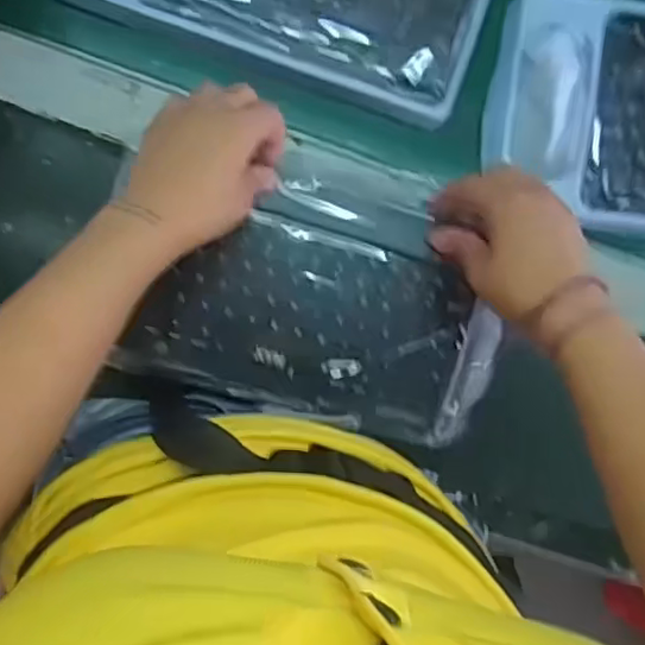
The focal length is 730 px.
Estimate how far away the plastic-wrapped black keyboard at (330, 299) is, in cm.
51.3
